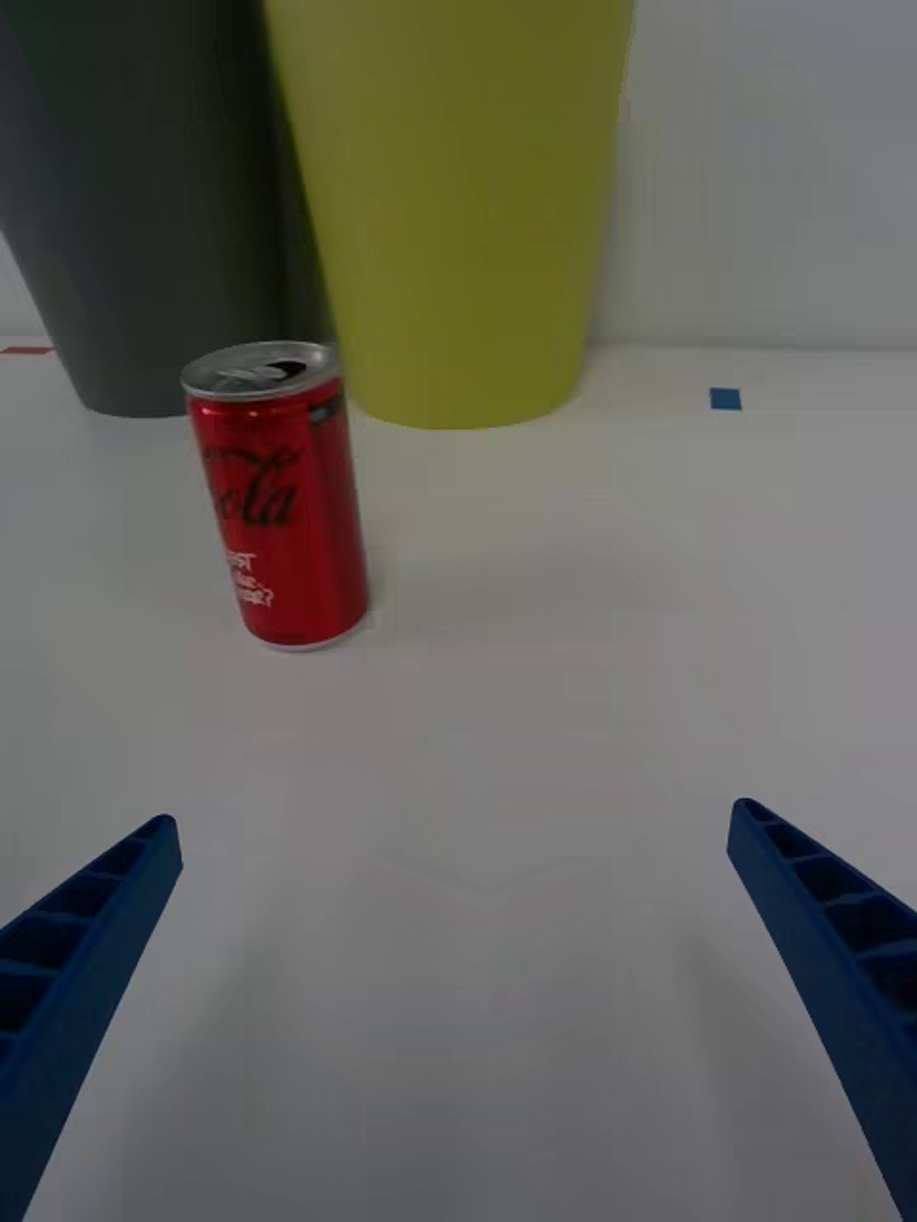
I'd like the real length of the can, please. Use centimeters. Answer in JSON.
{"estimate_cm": 11}
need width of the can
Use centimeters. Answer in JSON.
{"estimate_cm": 5}
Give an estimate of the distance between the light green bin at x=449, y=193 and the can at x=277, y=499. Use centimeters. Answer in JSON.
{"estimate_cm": 22}
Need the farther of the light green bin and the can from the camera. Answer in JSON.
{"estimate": "light green bin"}
